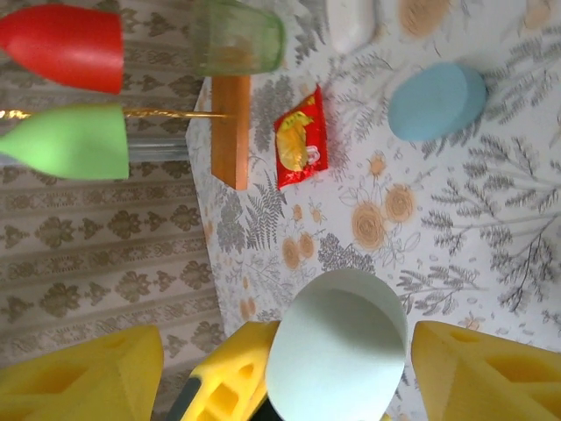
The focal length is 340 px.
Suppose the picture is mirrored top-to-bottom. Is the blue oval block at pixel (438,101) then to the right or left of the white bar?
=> right
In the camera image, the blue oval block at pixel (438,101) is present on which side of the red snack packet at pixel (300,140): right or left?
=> right
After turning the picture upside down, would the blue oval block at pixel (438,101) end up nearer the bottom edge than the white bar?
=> no
